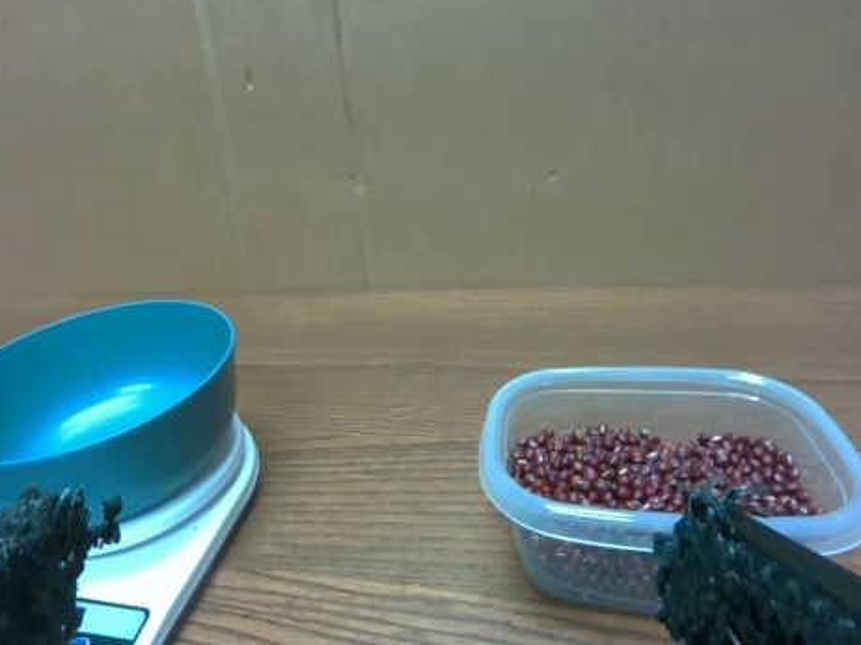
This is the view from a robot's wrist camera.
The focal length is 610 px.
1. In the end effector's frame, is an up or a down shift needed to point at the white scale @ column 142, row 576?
down
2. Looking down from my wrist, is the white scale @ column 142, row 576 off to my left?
yes
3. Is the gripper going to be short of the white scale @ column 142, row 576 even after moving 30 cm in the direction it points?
no
